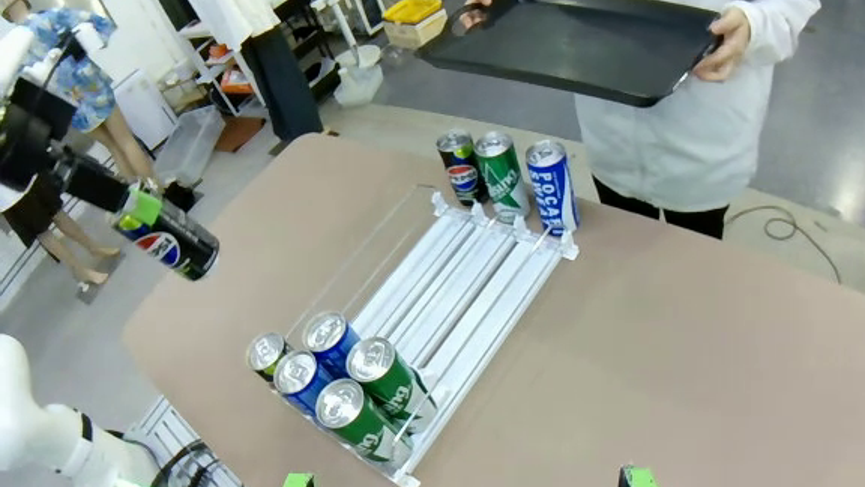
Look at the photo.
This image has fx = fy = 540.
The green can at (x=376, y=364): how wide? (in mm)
~49 millimeters
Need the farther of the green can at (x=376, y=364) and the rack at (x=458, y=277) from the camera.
The rack
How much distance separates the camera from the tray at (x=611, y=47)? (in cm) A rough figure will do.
~59 centimeters
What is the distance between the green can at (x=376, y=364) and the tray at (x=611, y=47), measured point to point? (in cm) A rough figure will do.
~45 centimeters
